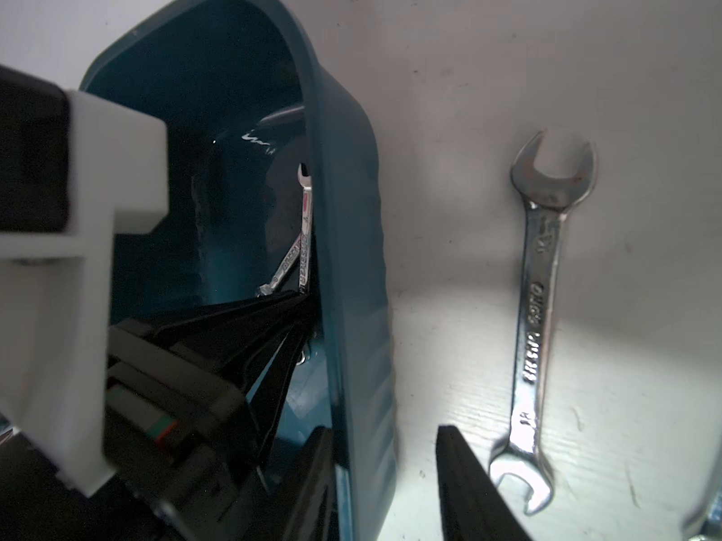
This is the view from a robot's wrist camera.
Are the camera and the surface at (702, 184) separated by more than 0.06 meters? Yes
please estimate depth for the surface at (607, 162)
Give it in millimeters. Roughly 105 millimeters from the viewpoint.
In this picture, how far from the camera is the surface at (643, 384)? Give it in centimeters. The depth is 10.6 centimeters.
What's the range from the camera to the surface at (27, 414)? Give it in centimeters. Around 7.6 centimeters.
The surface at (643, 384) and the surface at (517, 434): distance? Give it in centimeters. ~5.0 centimeters
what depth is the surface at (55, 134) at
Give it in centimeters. 7.0 centimeters.
